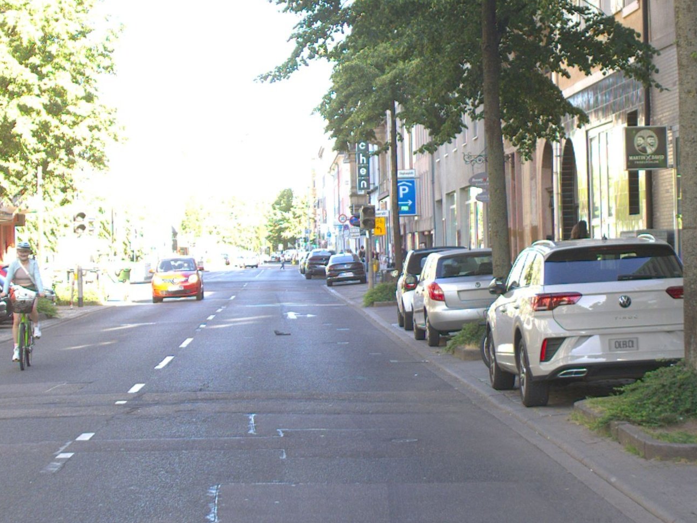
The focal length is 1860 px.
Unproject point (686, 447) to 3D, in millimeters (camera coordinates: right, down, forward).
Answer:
(2259, 1238, 12473)

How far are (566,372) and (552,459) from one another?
3830 millimetres

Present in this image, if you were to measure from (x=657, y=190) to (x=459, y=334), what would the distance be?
5240 millimetres

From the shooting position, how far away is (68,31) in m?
45.1

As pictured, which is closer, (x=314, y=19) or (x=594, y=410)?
(x=594, y=410)

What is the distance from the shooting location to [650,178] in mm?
33823

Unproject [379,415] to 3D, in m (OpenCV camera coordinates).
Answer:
(0.28, 1.37, 16.61)

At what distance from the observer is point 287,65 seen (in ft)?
83.9

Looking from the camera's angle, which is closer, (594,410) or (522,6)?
(594,410)

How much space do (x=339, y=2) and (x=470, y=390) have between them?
32.8ft

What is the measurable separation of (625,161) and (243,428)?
863 inches

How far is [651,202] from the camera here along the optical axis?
111ft

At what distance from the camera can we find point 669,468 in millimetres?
12193

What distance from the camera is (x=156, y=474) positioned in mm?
12426

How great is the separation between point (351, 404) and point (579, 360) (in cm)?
241

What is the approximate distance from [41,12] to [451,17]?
2178 cm

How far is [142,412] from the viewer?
17263 mm

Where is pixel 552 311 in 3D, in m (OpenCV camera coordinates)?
(1.85, 0.45, 16.92)

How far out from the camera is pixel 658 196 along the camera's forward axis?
109 ft

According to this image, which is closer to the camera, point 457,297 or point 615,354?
point 615,354

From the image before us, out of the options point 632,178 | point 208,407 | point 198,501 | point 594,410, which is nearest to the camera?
point 198,501

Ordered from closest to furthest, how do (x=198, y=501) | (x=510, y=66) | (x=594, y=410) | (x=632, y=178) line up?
(x=198, y=501), (x=594, y=410), (x=510, y=66), (x=632, y=178)

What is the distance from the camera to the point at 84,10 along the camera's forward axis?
44.6 meters
